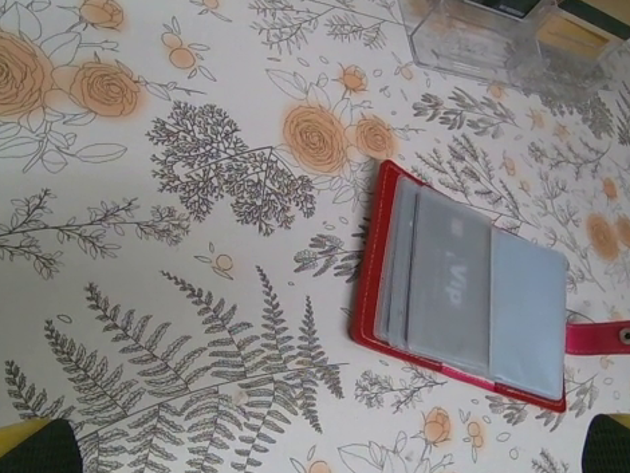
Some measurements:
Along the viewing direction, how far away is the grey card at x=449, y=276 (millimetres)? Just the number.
284
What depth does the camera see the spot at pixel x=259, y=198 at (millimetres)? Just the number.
250
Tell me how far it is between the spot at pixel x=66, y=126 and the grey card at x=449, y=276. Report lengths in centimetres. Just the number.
20.0
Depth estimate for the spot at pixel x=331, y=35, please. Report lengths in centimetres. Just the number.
31.3
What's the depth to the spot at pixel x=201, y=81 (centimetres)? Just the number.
25.5
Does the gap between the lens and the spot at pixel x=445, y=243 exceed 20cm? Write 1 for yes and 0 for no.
1
